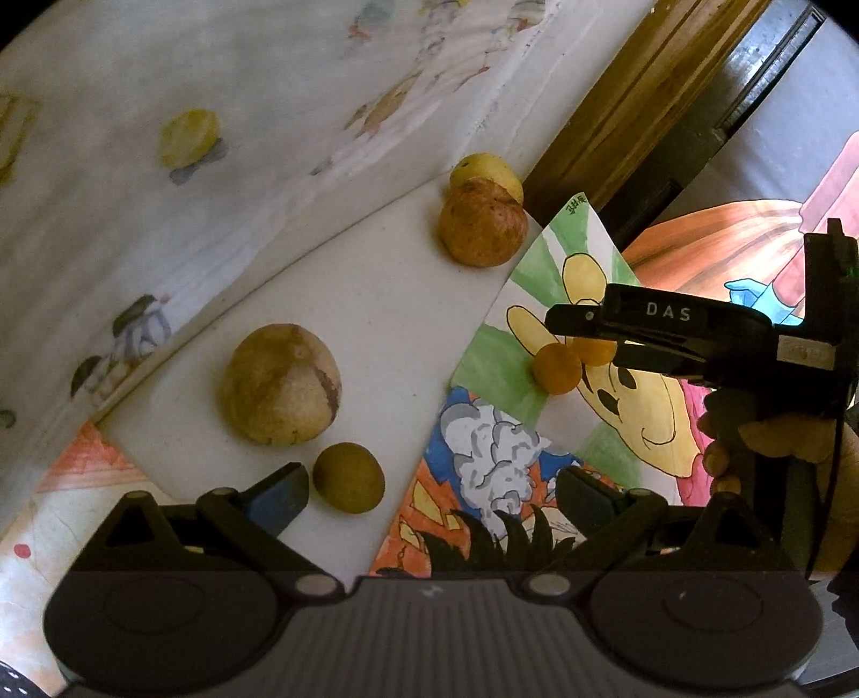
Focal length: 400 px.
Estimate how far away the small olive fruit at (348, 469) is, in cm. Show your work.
Real size ≈ 2.8 cm
Opposite edges: (348, 442), (348, 514)
Size in the image = 514 − 442 = 72 px
Depth = focal length × real size ÷ size in the image = 400 × 2.8 ÷ 72 = 15.6 cm
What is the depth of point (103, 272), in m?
0.066
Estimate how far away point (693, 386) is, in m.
0.362
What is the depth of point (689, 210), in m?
0.457
